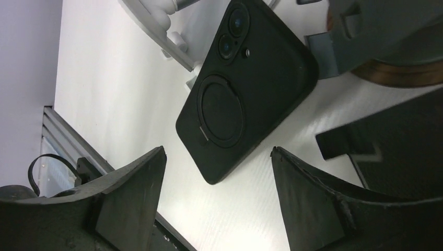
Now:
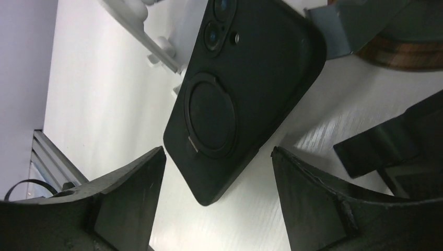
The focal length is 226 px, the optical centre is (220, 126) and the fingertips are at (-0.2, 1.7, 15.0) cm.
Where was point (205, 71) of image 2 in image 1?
[218, 75]
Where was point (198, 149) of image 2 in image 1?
[208, 138]
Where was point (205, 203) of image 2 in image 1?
[212, 182]
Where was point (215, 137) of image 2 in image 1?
[224, 129]
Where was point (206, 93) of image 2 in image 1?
[217, 93]
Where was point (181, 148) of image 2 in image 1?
[192, 135]
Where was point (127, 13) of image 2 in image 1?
[152, 24]
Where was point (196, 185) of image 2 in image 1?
[204, 167]
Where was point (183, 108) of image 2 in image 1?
[195, 102]
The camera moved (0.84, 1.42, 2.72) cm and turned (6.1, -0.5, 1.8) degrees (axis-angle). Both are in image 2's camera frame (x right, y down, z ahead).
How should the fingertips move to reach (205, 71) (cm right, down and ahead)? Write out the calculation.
Same point in image 1: (218, 75)
Lens distortion: small
Corrected for the turn = (218, 75) rotated by (-6.1, 0.5, -1.8) degrees = (219, 100)
Disparity in y = 100 - 71 = 29 px
Pixels from centre = 100 - 126 = -26 px
Depth = (focal length × move down - pixels from centre × move ahead) / disparity = (226 × 1.42 - (-26) × 2.72) / 29 = (320.92 - (-70.72)) / 29 = 391.64 / 29 = 13.5 cm
Right of the camera = (x - centre x) × depth / focal length = (205 - 220) × 13.5 / 226 = -0.9 cm
Down from the camera = (y - centre y) × depth / focal length = (71 - 126) × 13.5 / 226 = -3.3 cm
Offset = (right, down, depth) - fingertips = (-0.9, -3.3, 13.5) - (-0.2, 1.7, 15.0) = (-0.7, -5.0, -1.5) cm
Between the fingers? no
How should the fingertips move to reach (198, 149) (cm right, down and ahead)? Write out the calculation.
Same point in image 1: (208, 138)
Lens distortion: small
Corrected for the turn = (208, 138) rotated by (-6.1, 0.5, -1.8) degrees = (211, 163)
Disparity in y = 163 - 149 = 14 px
Pixels from centre = 163 - 126 = 37 px
Depth = (focal length × move down - pixels from centre × move ahead) / disparity = (226 × 1.42 - 37 × 2.72) / 14 = (320.92 - 100.64) / 14 = 220.28 / 14 = 15.7 cm
Right of the camera = (x - centre x) × depth / focal length = (198 - 220) × 15.7 / 226 = -1.5 cm
Down from the camera = (y - centre y) × depth / focal length = (149 - 126) × 15.7 / 226 = 1.6 cm
Offset = (right, down, depth) - fingertips = (-1.5, 1.6, 15.7) - (-0.2, 1.7, 15.0) = (-1.3, -0.1, 0.7) cm
Between the fingers? maybe
